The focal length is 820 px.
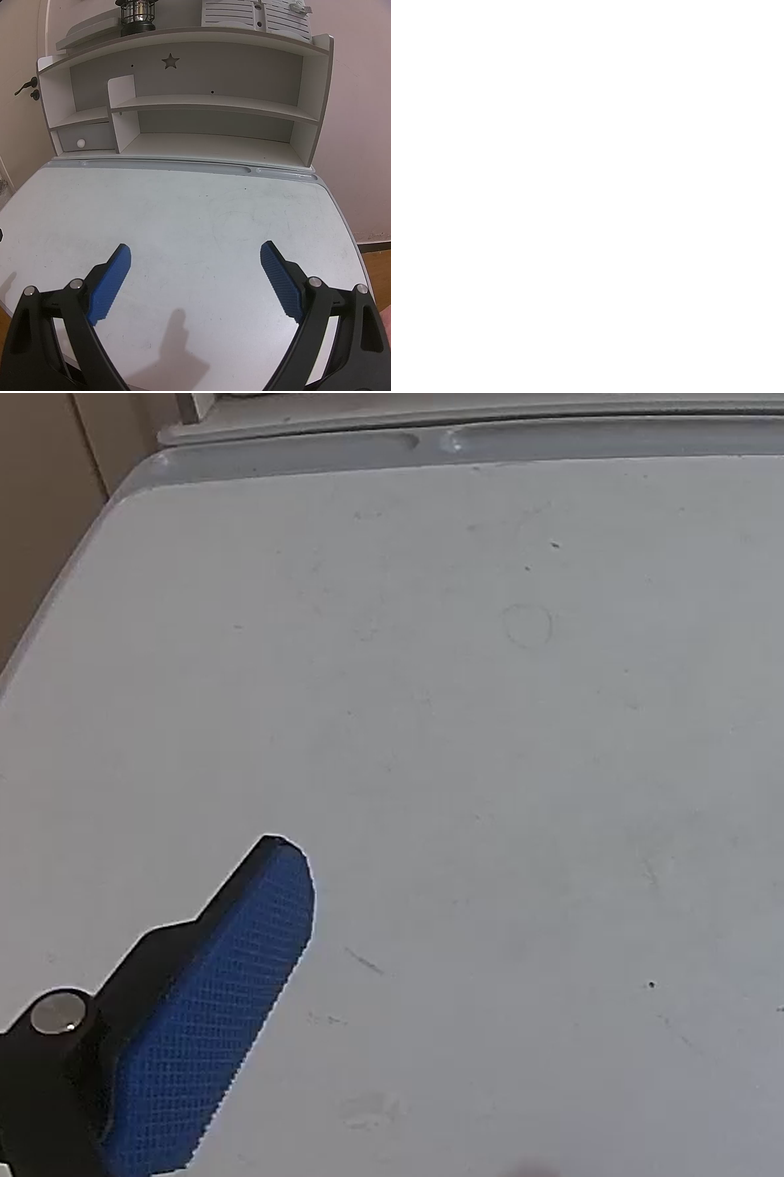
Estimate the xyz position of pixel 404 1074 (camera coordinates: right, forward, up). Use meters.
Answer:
(0.000, 0.207, -0.076)

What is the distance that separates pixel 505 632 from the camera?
0.29 m

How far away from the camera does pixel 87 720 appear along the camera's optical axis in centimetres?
31.2

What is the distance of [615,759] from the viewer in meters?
0.25

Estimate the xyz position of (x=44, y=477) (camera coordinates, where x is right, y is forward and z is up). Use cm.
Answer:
(-37.5, 74.6, 28.3)

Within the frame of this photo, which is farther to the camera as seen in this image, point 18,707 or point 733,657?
point 18,707

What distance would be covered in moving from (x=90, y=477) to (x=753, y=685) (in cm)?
69.9

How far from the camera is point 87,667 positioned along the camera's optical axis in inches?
13.04

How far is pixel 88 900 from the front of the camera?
0.856ft

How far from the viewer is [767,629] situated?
26.9cm

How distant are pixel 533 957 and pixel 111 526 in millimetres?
311

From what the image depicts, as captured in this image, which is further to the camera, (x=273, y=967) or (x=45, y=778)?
(x=45, y=778)

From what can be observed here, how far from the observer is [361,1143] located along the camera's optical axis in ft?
0.65

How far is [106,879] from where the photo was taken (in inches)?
10.39

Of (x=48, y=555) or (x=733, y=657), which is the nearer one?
(x=733, y=657)

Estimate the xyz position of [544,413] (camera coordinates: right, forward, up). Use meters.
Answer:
(0.074, 0.384, 0.190)

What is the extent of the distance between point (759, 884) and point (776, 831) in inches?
0.74

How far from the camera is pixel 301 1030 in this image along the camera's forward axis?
220mm

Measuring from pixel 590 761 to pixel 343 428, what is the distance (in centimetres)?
26.0

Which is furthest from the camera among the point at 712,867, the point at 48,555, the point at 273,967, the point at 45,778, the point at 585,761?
the point at 48,555

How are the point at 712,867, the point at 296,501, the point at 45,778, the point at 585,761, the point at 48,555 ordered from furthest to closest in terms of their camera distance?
the point at 48,555
the point at 296,501
the point at 45,778
the point at 585,761
the point at 712,867

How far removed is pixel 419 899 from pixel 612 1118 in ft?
0.27

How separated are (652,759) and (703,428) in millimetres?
218
